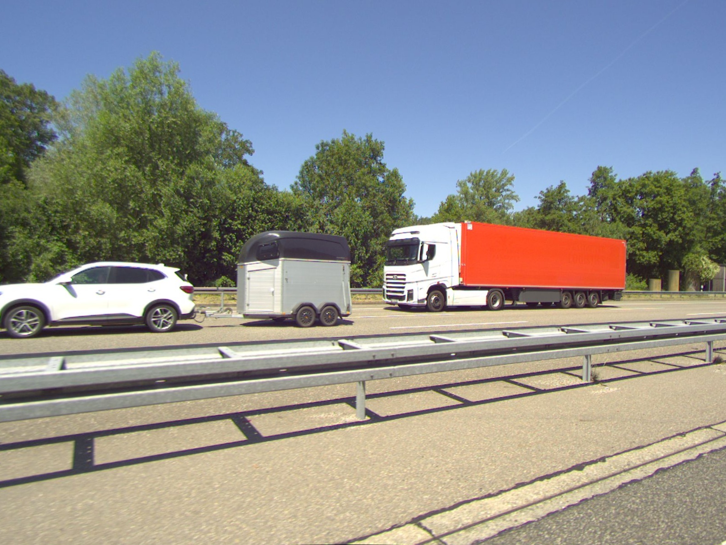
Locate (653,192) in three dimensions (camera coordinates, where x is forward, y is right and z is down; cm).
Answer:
(5077, 3219, -855)

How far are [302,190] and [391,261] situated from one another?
1820cm

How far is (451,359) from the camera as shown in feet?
16.0

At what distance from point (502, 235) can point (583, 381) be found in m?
16.5

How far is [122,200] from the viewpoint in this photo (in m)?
21.9

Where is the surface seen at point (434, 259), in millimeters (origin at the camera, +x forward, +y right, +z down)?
(20433, 3240, -583)

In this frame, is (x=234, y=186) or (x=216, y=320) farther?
(x=234, y=186)

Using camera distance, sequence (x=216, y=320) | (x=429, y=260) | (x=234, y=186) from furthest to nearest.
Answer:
(x=234, y=186) > (x=429, y=260) > (x=216, y=320)

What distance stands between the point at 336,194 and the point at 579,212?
1385 inches

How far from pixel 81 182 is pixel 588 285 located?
2764cm

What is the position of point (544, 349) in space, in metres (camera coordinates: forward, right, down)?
(5.73, 2.30, 0.94)

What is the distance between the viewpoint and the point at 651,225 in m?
50.3

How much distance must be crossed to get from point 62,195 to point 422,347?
2265 centimetres

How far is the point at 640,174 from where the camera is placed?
53.4 meters

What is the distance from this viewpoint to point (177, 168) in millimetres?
22238

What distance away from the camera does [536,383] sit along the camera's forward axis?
6.27 m

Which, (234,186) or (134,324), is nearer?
(134,324)

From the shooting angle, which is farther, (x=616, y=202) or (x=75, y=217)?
(x=616, y=202)

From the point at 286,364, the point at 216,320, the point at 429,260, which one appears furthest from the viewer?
the point at 429,260

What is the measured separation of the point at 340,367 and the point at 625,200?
58.4m

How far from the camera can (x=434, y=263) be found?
20.4m

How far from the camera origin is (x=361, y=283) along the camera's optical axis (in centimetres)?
1391

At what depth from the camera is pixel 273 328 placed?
11.2m
